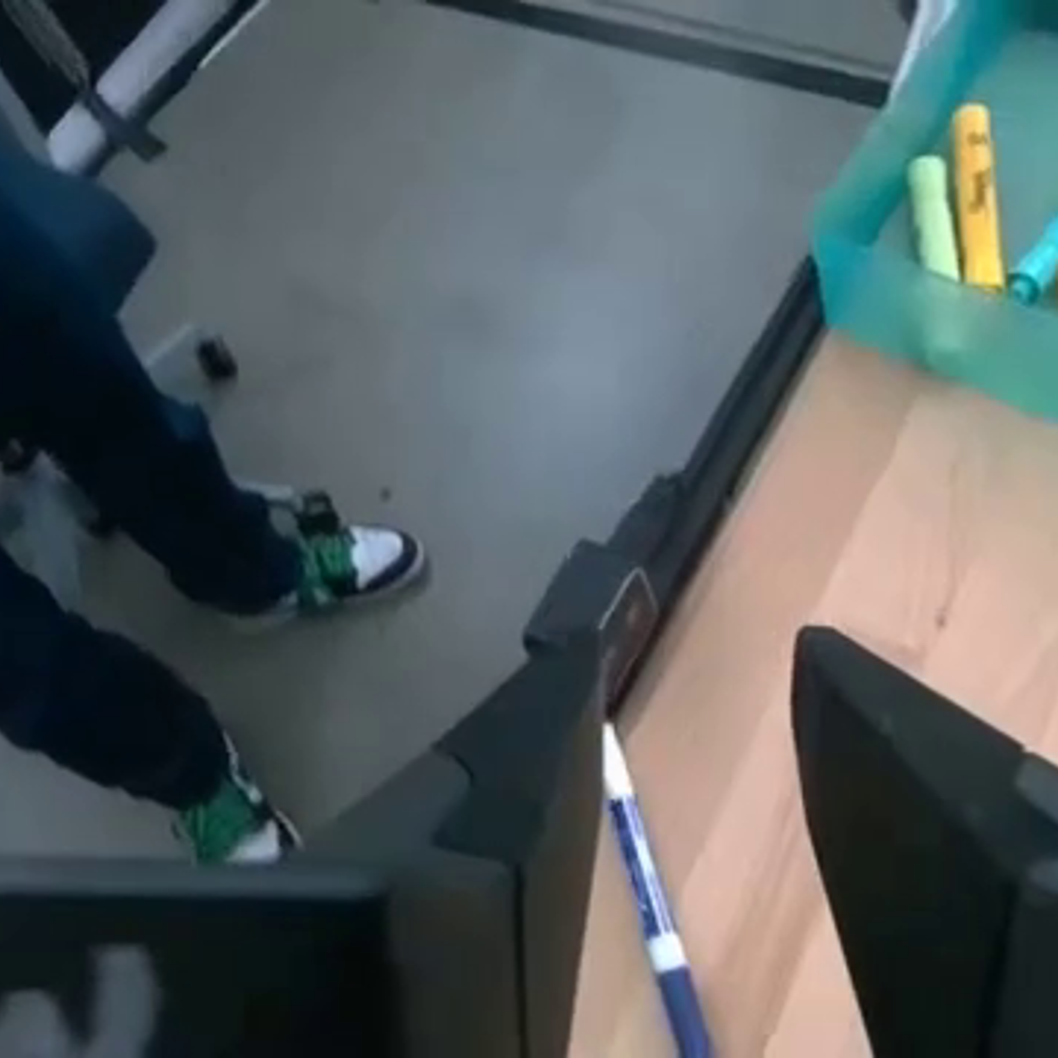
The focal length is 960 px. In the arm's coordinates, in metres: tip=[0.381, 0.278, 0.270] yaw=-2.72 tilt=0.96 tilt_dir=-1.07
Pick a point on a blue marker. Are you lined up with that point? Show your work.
Blue marker: pixel (653, 912)
Going straight down, the gripper lands at: (738, 1023)
Offset right in the picture ≈ -0.027 m
Offset up in the picture ≈ 0.034 m
Picture right, in the arm's axes = (cos(yaw), sin(yaw)) = (cos(-2.72), sin(-2.72)) = (-0.912, -0.409)
Picture up, in the arm's axes = (-sin(yaw), cos(yaw)) = (0.409, -0.912)
Move = offset right × picture right + offset up × picture up = -0.027 × (-0.912, -0.409) + 0.034 × (0.409, -0.912) = (0.039, -0.020) m
New position = tip + move = (0.381, 0.278) + (0.039, -0.020) = (0.420, 0.258) m
Length of the move = √(0.039² + (-0.020)²) = 0.044 m
Lined up (within 0.02 m)? 0.044 ≥ 0.02, so no
